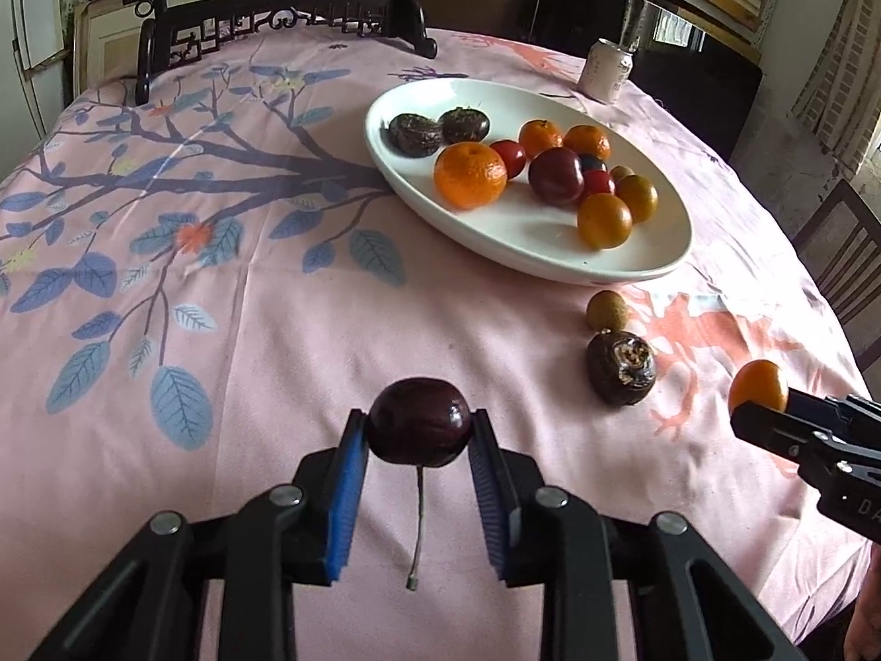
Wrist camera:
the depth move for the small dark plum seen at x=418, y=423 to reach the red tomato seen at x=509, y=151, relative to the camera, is farther
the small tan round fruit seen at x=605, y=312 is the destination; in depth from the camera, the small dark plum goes farther
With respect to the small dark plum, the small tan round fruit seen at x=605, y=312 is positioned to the right in the frame.
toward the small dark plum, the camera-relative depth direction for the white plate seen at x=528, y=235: closer
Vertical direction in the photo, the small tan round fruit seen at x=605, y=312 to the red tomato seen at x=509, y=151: up.
